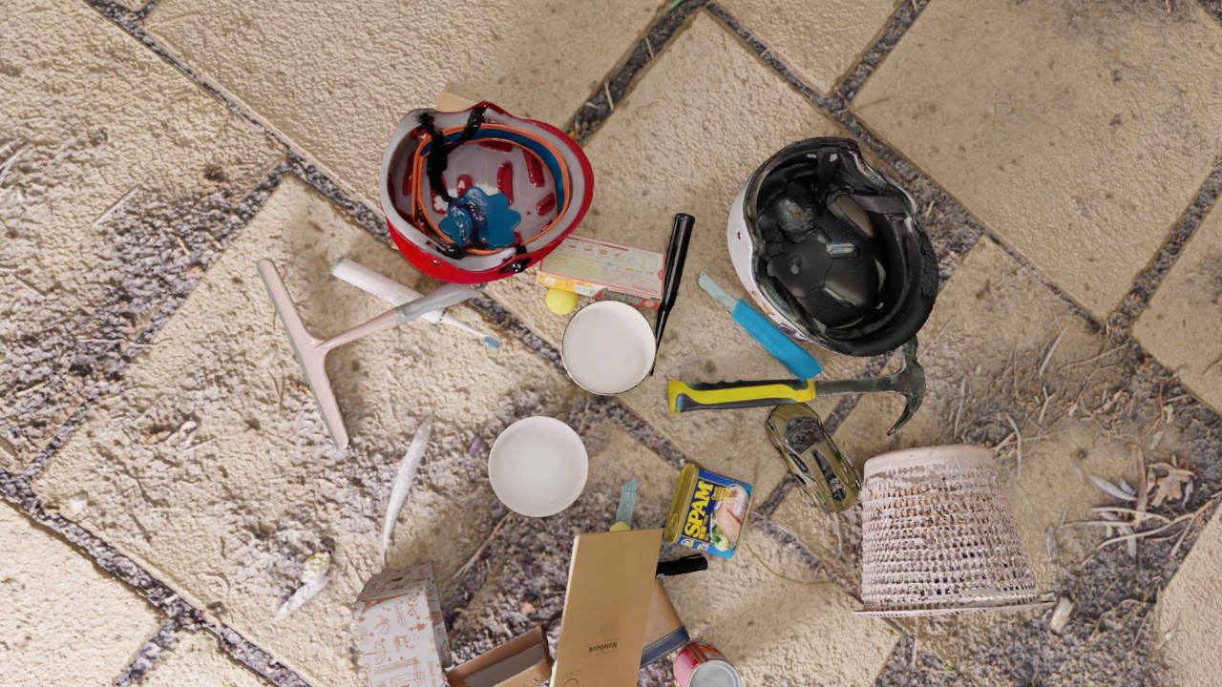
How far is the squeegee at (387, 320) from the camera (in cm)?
104.0
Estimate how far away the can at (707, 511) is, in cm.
109.3
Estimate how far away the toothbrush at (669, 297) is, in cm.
112.0
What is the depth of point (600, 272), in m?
1.077
